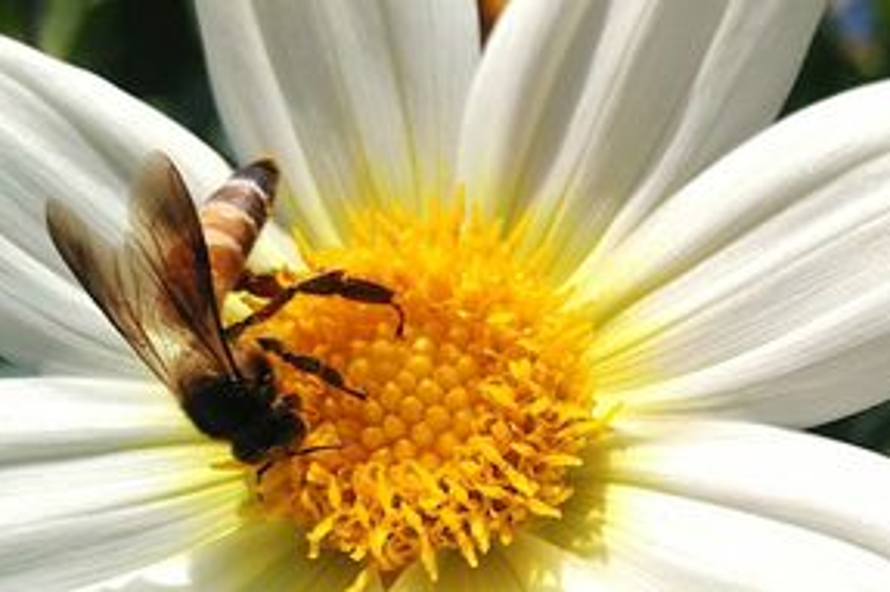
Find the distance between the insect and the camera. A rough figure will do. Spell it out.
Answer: Fifteen centimetres.
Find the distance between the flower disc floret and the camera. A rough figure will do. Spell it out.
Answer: Seventeen centimetres.
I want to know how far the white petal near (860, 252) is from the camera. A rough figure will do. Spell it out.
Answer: Fifteen centimetres.
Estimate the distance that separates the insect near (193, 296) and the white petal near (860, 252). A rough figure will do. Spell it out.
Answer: Three centimetres.
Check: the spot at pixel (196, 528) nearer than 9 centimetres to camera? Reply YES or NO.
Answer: NO.
